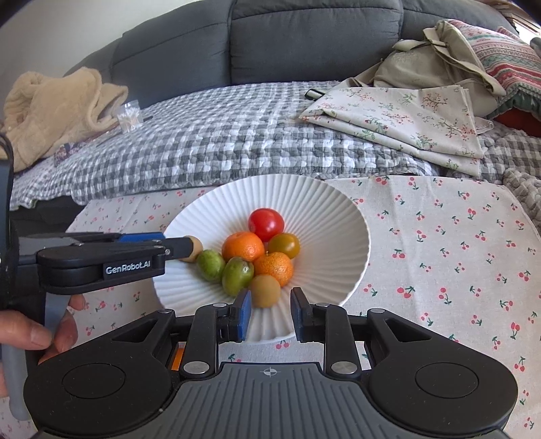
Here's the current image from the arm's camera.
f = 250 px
From the camera's viewpoint, is point (174, 230) closer in than point (263, 180)? Write 1 for yes and 0 for no. -> 1
From the camera's viewpoint, is point (334, 277) closer in than point (462, 99)? Write 1 for yes and 0 for no. -> 1
From the camera's viewpoint, is point (321, 126) closer in than point (354, 259)? Write 1 for yes and 0 for no. -> 0
